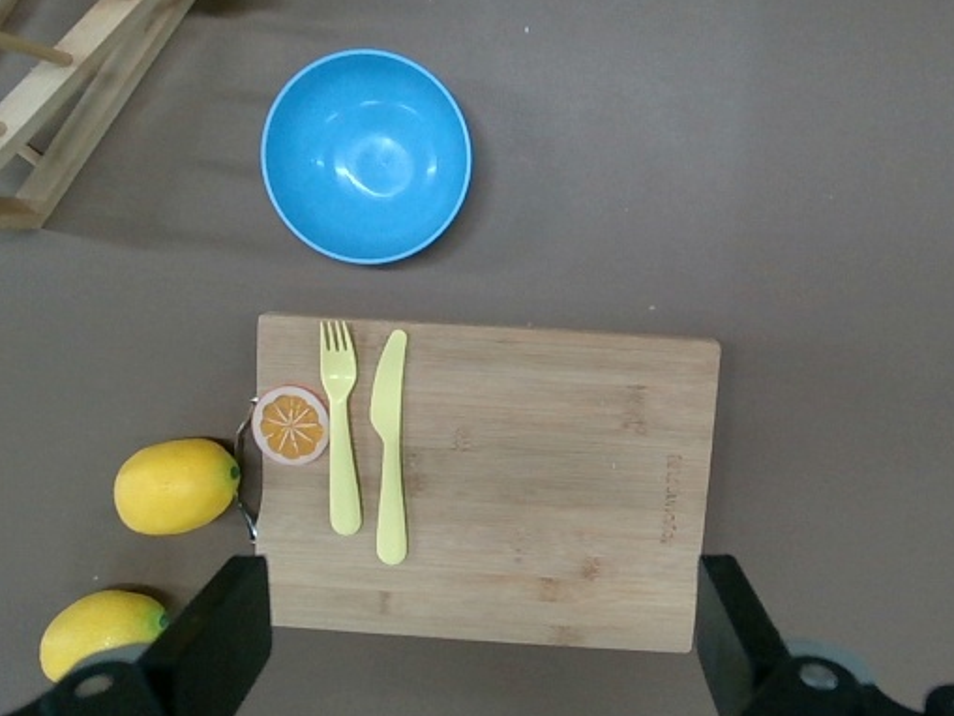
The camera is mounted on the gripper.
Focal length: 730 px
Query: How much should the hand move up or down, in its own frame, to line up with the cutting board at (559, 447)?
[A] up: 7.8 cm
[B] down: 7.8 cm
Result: B
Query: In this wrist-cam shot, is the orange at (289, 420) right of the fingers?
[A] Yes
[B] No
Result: B
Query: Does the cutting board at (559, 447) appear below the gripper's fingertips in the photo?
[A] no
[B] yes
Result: A
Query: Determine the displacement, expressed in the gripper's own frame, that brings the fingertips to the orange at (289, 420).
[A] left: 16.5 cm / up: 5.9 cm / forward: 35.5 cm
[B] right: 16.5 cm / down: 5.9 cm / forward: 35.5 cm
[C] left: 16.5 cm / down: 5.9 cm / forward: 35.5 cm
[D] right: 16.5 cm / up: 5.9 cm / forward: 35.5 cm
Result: C
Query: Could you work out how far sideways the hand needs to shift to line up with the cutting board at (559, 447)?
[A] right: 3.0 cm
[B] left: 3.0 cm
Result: A
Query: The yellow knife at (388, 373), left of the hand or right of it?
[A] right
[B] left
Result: B
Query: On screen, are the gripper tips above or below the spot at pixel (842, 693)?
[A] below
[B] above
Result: B
